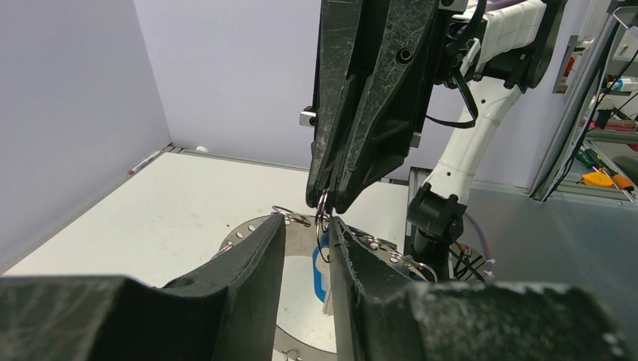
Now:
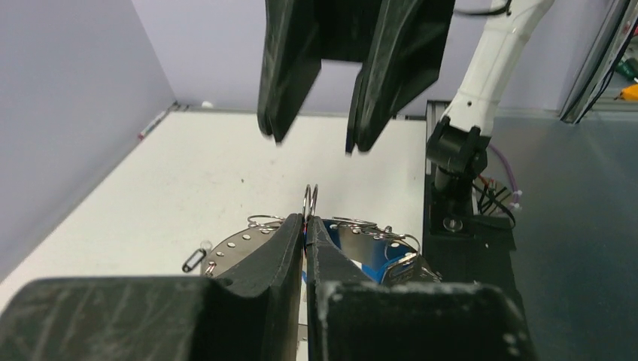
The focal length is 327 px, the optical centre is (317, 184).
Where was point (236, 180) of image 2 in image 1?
[222, 224]
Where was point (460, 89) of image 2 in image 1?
[441, 160]
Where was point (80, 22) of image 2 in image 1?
[96, 62]
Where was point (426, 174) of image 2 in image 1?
[406, 236]
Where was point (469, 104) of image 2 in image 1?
[448, 174]
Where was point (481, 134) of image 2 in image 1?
[459, 202]
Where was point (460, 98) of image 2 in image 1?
[440, 168]
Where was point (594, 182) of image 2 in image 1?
[560, 257]
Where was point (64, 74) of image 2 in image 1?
[70, 106]
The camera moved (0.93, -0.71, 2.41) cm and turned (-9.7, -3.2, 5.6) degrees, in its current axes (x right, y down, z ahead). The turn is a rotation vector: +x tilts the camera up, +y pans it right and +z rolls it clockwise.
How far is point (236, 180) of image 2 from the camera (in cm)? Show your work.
Match in image 1: (222, 224)
Lens distortion: small
With the camera's turn undone = (222, 224) rotated by (9.7, 3.2, -5.6) degrees = (244, 176)
Disparity in x = 244 - 236 = 8 px, too small to triangulate
Estimated depth ≈ 68.5 cm
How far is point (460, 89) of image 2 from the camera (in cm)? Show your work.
Match in image 1: (441, 160)
Lens distortion: small
With the camera's turn undone = (441, 160) rotated by (9.7, 3.2, -5.6) degrees = (461, 88)
Disparity in x = 461 - 460 = 1 px, too small to triangulate
Estimated depth ≈ 47.2 cm
